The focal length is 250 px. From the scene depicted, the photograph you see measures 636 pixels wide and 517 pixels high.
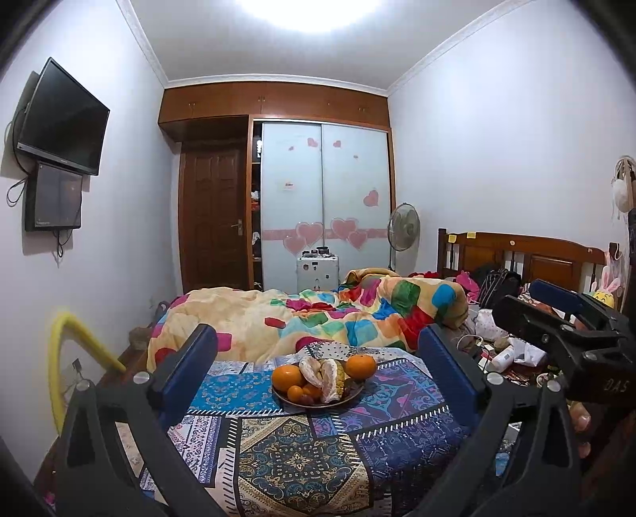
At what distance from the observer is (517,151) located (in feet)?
3.322

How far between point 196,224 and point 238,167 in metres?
0.856

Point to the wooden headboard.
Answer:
[537,259]

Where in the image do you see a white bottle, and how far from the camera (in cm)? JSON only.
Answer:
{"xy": [503, 358], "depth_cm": 65.1}

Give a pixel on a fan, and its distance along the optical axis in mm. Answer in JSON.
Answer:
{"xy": [404, 231], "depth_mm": 2040}

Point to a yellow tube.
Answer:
[55, 358]

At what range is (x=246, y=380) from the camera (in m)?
0.484

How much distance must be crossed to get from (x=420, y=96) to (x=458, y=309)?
202.6 centimetres

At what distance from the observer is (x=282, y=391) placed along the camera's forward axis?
42.2cm

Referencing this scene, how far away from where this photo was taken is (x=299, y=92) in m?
2.174

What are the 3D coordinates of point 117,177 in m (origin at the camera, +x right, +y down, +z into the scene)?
(-1.482, -0.580, 1.263)

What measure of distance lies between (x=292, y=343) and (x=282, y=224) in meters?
1.729

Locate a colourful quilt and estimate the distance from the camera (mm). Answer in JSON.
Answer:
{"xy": [338, 318], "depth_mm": 957}

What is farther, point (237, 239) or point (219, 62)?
point (237, 239)

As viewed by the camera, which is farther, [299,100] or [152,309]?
[299,100]

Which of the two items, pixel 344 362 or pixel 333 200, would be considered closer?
pixel 344 362

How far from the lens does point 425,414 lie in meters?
0.337

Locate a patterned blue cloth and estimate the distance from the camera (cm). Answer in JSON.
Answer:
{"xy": [302, 449], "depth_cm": 28.5}

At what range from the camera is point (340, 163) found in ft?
7.827

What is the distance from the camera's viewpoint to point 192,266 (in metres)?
2.697

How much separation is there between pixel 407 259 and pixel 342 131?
4.964ft

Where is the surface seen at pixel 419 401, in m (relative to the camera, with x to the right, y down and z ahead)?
(0.193, 0.278, 0.382)

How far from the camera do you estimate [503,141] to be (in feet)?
3.602
